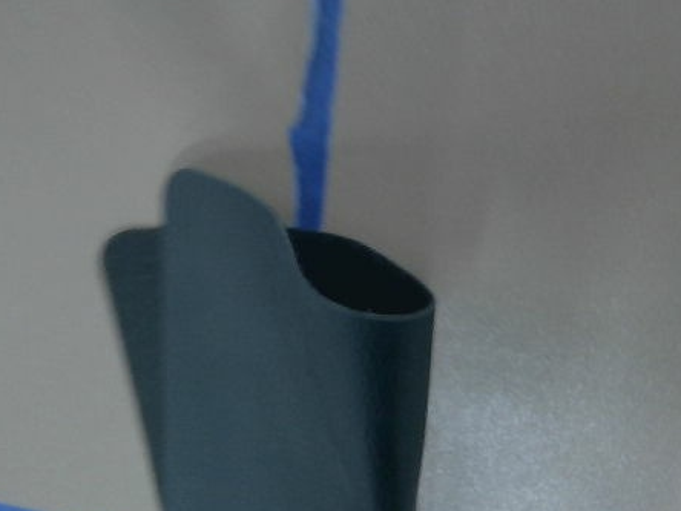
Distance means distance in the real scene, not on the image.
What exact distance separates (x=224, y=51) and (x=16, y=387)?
12.5cm

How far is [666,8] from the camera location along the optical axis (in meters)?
0.147

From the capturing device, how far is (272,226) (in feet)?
0.570

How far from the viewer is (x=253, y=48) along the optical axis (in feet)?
0.535

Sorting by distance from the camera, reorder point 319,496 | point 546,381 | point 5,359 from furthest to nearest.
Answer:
1. point 5,359
2. point 546,381
3. point 319,496

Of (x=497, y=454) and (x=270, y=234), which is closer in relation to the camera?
(x=270, y=234)

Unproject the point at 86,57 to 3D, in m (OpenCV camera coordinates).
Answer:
(-0.062, -0.048, 0.170)

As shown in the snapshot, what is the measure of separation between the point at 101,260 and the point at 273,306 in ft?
0.181

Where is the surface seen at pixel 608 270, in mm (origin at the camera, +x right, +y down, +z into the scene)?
(64, 4, 171)

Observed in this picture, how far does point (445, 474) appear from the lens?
20.1 cm

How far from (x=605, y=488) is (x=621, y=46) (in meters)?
0.117

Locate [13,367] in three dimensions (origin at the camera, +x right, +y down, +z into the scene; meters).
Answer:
(-0.099, 0.034, 0.212)

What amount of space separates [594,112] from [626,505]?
0.359 feet

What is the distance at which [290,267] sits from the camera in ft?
0.552

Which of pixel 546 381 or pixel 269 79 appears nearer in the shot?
pixel 269 79

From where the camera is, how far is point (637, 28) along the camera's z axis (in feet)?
0.489

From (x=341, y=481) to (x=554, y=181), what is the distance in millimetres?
83

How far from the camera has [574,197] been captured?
0.165 meters

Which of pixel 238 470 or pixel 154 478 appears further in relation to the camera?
pixel 154 478

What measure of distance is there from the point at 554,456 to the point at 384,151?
0.096 m

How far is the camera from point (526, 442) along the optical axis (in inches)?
7.62

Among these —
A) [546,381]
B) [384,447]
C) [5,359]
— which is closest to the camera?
[384,447]

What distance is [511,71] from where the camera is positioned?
0.156 meters
